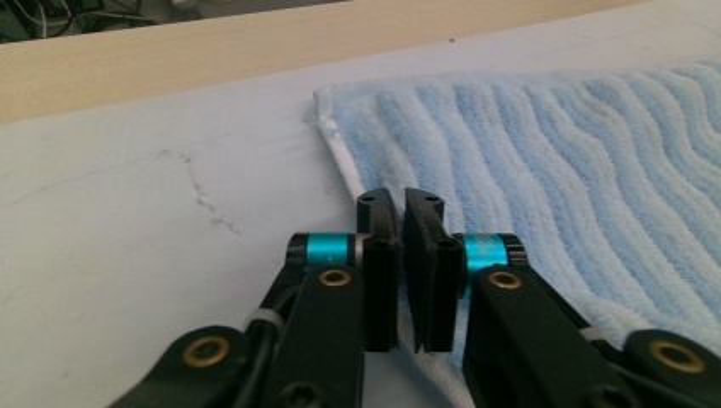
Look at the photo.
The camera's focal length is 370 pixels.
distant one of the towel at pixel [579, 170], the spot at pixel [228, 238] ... towel at pixel [579, 170]
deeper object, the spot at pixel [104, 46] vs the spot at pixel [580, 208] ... spot at pixel [104, 46]
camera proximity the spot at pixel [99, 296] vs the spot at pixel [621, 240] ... spot at pixel [99, 296]
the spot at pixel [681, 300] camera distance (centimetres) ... 10.8
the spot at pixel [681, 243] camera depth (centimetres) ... 12.6
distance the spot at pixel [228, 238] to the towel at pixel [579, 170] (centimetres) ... 13.3
